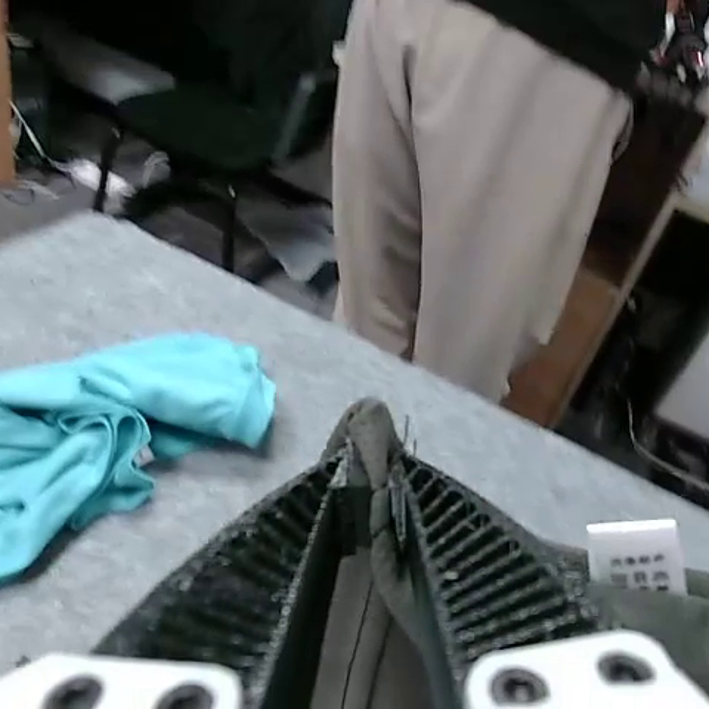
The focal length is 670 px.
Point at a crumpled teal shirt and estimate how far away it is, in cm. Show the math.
Location: (98, 421)
Endpoints: (56, 362), (134, 507)
Apparent span = √((134 - 56)² + (507 - 362)²) = 165 px
Physical span ≈ 11.7 cm
Depth = focal length · physical span / apparent span = 670 · 11.7 / 165 = 47.5 cm
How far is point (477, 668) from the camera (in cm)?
7.2
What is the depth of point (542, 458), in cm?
59.6
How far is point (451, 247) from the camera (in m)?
0.74
